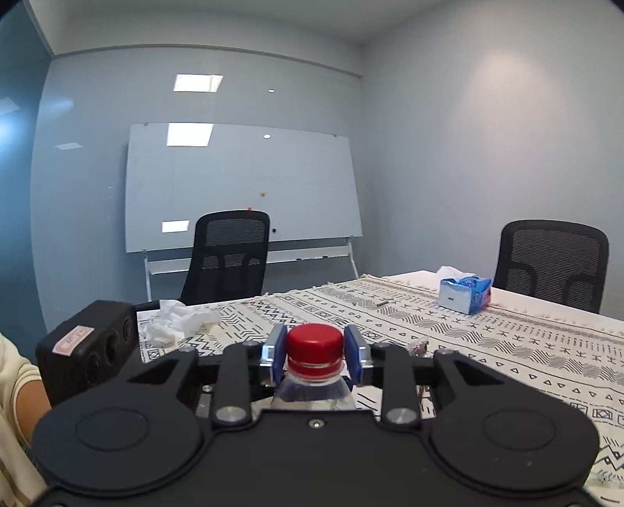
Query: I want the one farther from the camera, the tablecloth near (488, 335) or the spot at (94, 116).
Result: The spot at (94, 116) is farther.
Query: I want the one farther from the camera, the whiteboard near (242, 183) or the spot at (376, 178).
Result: The spot at (376, 178) is farther.
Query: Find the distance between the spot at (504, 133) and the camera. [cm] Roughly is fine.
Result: I'd estimate 143 centimetres.
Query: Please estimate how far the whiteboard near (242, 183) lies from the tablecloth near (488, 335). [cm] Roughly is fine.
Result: Somewhere around 187 centimetres.
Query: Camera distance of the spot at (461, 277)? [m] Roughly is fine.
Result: 0.75 metres from the camera.
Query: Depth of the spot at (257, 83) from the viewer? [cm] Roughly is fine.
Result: Approximately 208 centimetres.
